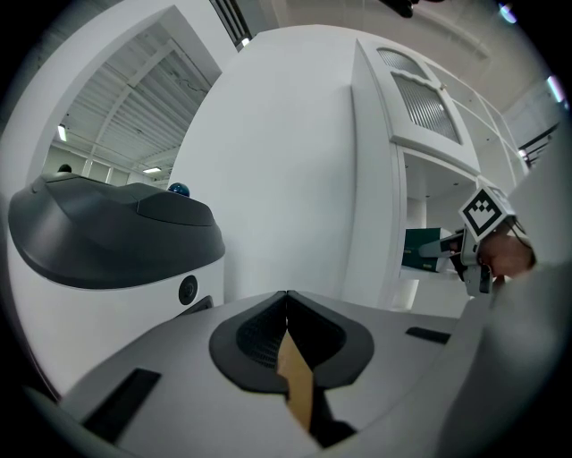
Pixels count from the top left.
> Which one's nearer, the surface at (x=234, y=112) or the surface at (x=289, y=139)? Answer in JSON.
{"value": "surface at (x=289, y=139)"}
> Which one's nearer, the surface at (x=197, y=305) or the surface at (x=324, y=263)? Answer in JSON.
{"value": "surface at (x=197, y=305)"}
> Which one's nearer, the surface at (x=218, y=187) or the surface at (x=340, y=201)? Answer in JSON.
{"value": "surface at (x=340, y=201)"}
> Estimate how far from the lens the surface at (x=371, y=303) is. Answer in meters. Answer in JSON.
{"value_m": 0.214}
